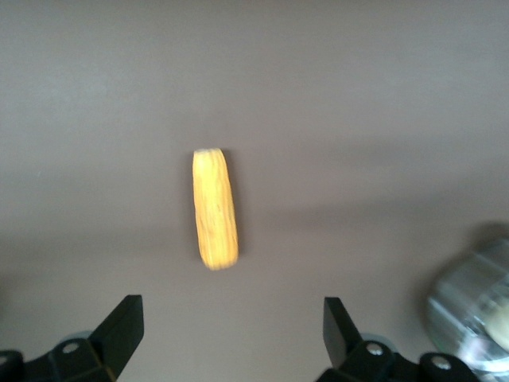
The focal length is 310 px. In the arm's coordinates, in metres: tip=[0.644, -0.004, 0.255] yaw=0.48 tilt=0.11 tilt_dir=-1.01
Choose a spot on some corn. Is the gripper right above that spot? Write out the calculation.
Corn: pixel (216, 226)
Where the gripper would land: (244, 193)
Offset right in the picture ≈ -0.035 m
Offset up in the picture ≈ -0.032 m
Picture right, in the arm's axes = (cos(yaw), sin(yaw)) = (cos(0.48), sin(0.48)) = (0.887, 0.462)
Picture up, in the arm's axes = (-sin(yaw), cos(yaw)) = (-0.462, 0.887)
Move = offset right × picture right + offset up × picture up = -0.035 × (0.887, 0.462) + (-0.032) × (-0.462, 0.887) = (-0.016, -0.045) m
New position = tip + move = (0.644, -0.004) + (-0.016, -0.045) = (0.628, -0.049) m
Distance to move = √((-0.016)² + (-0.045)²) = 0.048 m
Lined up (within 0.02 m)? 0.048 ≥ 0.02, so no
